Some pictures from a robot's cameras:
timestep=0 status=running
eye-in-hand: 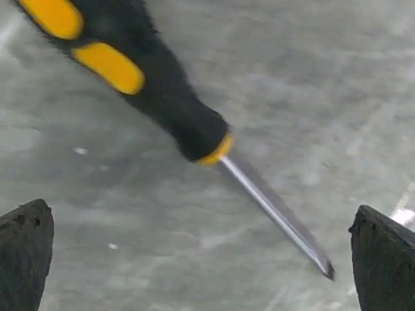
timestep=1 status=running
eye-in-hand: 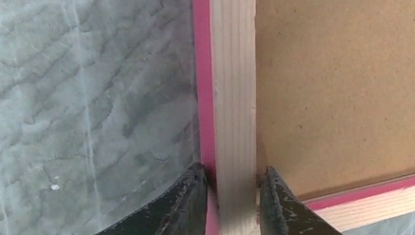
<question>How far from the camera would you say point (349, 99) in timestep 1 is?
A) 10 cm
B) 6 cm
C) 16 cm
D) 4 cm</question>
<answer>C) 16 cm</answer>
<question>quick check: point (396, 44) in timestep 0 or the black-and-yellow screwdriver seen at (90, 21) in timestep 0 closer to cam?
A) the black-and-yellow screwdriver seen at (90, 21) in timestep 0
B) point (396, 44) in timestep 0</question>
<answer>A) the black-and-yellow screwdriver seen at (90, 21) in timestep 0</answer>
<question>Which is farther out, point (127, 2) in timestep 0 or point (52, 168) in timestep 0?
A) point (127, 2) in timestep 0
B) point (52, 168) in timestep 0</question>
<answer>B) point (52, 168) in timestep 0</answer>
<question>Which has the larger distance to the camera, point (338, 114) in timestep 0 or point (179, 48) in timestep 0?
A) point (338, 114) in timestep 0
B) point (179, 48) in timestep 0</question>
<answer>A) point (338, 114) in timestep 0</answer>
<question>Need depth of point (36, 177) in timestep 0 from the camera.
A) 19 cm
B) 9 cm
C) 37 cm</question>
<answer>A) 19 cm</answer>
